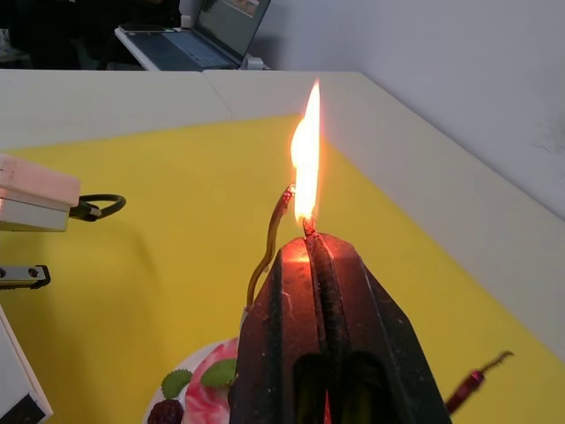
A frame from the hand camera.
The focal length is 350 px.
Is pixel <237, 55> or the short match at pixel <308, 228> the nearer one?

the short match at pixel <308, 228>

Range to pixel <390, 346>?

6.1 centimetres

camera to pixel <133, 405> distance pls

19.8 centimetres

Taking pixel <284, 273> as the closer one, how much farther is pixel <485, 155>?

53.7 centimetres

What is the true 3D distance from the short match at pixel <308, 228> to pixel <237, 55>?

103.1 centimetres

Given 3.5 centimetres, is pixel <351, 283> nearer the camera than that? Write 1 for yes and 0 for no.

0

Tell me how far into the scene pixel <545, 349> sits, measured from the camera.

31.6 centimetres

